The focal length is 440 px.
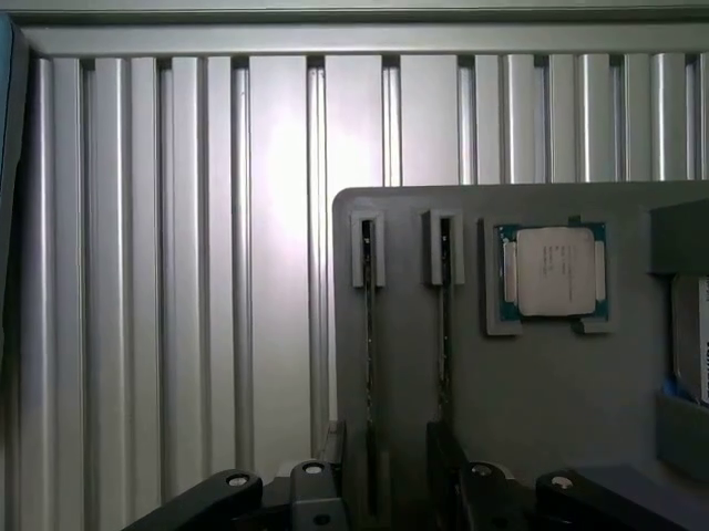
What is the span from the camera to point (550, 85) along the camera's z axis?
0.231 meters

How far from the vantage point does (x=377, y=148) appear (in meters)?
0.228

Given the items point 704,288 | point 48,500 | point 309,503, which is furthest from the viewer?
point 48,500

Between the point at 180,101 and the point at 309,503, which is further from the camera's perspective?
the point at 180,101

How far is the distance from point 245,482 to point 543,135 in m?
0.219

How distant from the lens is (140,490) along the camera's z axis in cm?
22.5

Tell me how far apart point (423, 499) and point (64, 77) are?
0.941 ft

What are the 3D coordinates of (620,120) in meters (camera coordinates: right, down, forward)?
(0.144, -0.081, 0.232)

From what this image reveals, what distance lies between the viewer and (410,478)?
0.717 ft

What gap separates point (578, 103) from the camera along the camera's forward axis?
0.757 ft

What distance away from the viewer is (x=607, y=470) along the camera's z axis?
21.7 cm

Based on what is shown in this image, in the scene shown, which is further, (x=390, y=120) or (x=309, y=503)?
(x=390, y=120)

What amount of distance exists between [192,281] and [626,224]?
0.742 ft

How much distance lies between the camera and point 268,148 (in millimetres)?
228

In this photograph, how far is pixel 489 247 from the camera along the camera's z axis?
21.1 cm

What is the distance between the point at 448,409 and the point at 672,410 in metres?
0.107

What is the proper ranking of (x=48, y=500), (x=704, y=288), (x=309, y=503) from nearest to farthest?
(x=309, y=503), (x=704, y=288), (x=48, y=500)

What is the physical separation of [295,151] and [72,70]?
12.5cm

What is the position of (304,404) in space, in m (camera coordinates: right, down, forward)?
(-0.026, 0.069, 0.226)

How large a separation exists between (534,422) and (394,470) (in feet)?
0.246

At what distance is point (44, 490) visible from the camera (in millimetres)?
224

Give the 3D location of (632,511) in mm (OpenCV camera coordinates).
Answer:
(56, 49, 87)

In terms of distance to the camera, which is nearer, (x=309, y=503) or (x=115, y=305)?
(x=309, y=503)
